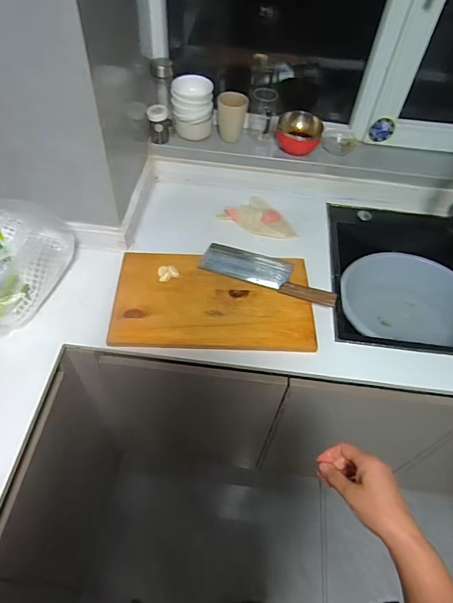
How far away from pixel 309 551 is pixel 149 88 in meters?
1.413

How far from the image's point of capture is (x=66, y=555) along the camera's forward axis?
1263 millimetres

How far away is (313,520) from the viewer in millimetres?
1320

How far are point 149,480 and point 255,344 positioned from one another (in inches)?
34.30

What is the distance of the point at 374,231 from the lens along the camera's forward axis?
120.1 cm

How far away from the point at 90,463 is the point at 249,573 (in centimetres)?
62.6

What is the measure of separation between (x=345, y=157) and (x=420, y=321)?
477 millimetres

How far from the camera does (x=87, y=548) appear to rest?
129.9 centimetres

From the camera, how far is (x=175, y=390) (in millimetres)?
1492

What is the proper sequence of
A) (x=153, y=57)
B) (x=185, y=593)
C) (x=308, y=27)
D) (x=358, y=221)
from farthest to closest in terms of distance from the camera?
(x=308, y=27) → (x=185, y=593) → (x=358, y=221) → (x=153, y=57)

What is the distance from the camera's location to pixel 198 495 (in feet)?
4.717

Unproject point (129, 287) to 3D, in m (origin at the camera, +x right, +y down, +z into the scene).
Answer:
(-0.204, -0.030, 0.866)

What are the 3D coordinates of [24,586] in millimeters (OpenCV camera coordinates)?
(-575, 811, 1171)

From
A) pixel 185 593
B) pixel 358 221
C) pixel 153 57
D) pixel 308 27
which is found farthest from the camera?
pixel 308 27

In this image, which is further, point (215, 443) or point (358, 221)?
point (215, 443)

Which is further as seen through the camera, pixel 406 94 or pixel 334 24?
pixel 334 24

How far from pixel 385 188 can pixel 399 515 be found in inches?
36.02

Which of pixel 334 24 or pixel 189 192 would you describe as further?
pixel 334 24

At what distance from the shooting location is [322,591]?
4.004 feet

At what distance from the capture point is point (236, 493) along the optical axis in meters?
1.428

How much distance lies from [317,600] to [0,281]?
123.5 centimetres

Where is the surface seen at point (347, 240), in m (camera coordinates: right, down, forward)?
(0.369, -0.185, 1.253)

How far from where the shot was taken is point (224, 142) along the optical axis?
43.95 inches
